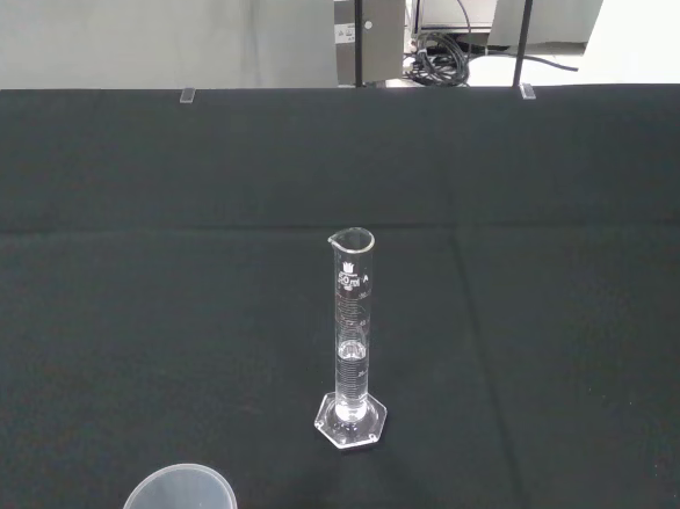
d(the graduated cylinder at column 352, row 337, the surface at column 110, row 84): 1.815 m
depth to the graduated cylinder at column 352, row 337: 0.523 m
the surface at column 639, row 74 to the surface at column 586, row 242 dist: 1.090 m
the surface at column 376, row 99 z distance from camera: 1.032 m
